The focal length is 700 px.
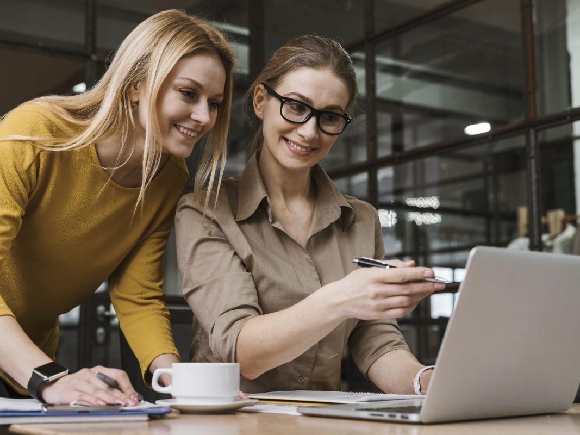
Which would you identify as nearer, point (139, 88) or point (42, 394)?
point (42, 394)

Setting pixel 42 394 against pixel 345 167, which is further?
pixel 345 167

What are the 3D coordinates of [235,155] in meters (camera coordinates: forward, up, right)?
(4.92, 0.44, -0.39)

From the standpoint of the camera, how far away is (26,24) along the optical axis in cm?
391

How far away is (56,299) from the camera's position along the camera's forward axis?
1.57 metres

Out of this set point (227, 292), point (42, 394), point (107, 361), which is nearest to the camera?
point (42, 394)

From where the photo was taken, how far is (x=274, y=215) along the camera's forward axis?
1573mm

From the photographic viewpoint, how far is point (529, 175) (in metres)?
3.62

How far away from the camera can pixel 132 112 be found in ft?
5.01

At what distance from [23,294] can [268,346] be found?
0.62 m

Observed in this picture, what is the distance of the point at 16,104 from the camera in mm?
3899

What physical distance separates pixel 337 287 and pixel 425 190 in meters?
4.13

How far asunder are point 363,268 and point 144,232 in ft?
2.38

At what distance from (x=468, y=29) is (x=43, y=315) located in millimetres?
3591

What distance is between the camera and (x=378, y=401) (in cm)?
105

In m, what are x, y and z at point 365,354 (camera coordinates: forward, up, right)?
(1.56, -0.30, 0.17)

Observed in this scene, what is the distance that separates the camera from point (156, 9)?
433 cm

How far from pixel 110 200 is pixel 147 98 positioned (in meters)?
0.26

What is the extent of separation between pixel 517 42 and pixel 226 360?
11.3ft

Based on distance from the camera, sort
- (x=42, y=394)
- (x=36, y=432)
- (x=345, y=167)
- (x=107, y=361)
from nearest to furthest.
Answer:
(x=36, y=432), (x=42, y=394), (x=107, y=361), (x=345, y=167)

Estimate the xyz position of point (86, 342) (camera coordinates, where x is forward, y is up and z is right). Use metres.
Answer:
(3.94, -0.70, -1.15)

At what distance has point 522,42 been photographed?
12.4 ft

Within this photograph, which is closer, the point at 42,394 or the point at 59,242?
the point at 42,394
